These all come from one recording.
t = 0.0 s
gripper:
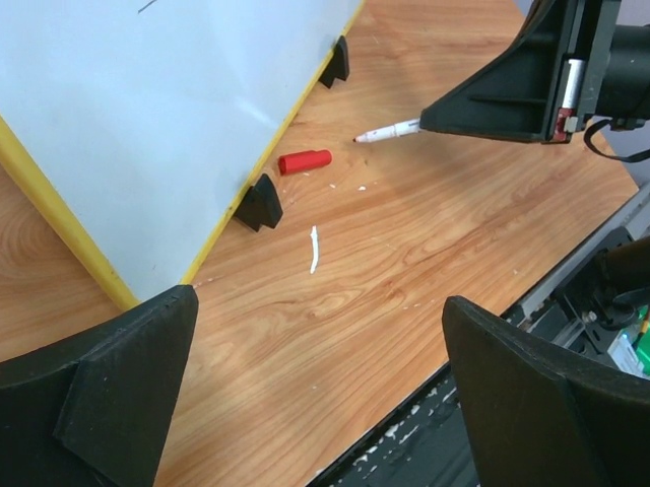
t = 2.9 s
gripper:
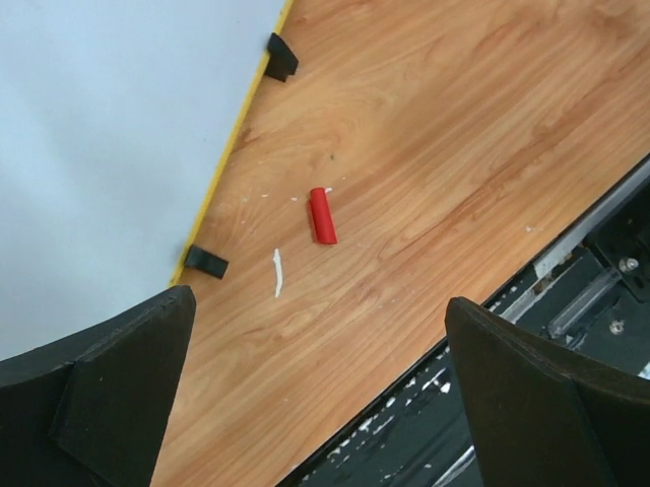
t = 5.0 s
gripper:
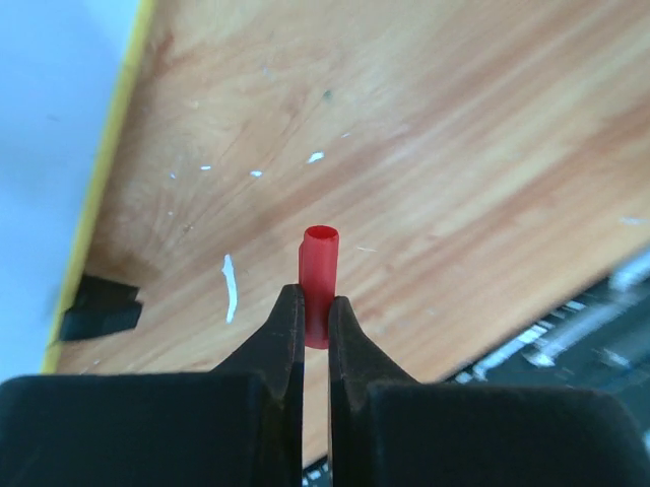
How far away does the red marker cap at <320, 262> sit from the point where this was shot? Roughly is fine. 13 cm
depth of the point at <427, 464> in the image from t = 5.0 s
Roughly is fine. 3 cm
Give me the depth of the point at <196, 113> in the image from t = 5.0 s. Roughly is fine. 18 cm
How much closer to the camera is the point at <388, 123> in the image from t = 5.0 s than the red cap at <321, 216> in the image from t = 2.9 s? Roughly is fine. 12 cm
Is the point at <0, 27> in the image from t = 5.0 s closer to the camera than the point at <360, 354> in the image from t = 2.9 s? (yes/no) yes
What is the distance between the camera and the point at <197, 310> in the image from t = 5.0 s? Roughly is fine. 20 cm
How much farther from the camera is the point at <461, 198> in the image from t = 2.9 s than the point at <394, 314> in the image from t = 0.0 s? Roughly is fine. 5 cm
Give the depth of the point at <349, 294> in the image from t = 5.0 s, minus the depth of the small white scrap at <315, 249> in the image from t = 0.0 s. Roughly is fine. -7 cm
